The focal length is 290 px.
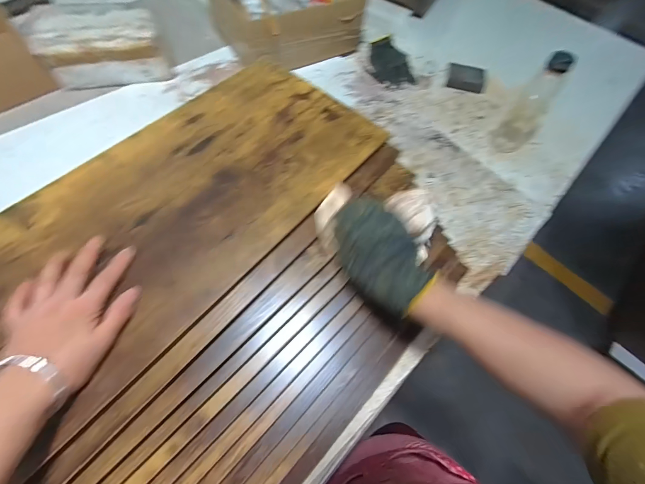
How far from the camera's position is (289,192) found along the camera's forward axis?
15.23 inches

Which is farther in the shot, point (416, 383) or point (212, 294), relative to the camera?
point (416, 383)

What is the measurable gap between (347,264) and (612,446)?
0.272 metres

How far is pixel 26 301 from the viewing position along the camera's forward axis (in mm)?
286

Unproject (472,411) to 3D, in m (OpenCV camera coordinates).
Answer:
(0.605, 0.685, 1.168)

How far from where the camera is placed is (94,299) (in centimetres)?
29.3

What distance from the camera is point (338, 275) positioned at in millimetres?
381

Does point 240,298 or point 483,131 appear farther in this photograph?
point 483,131

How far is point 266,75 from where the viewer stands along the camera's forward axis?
49.0cm

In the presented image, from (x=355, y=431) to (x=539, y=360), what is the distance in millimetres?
255

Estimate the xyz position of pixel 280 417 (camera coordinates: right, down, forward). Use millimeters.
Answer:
(-51, 216, 357)

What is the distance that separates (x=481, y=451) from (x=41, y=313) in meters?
1.495

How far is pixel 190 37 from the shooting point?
0.782 m

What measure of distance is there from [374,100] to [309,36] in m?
0.241

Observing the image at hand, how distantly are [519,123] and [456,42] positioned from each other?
1.410 feet

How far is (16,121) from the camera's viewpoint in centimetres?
59.9

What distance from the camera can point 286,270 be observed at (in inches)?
14.21

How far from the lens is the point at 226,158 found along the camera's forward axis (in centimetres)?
40.6

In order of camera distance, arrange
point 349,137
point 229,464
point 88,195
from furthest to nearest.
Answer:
1. point 349,137
2. point 88,195
3. point 229,464

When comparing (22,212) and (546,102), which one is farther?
(546,102)

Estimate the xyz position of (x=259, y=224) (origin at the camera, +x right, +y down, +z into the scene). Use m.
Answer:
(-0.079, -0.022, 0.363)

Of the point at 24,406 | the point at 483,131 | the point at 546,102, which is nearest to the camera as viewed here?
the point at 24,406

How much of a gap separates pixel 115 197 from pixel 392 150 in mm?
389
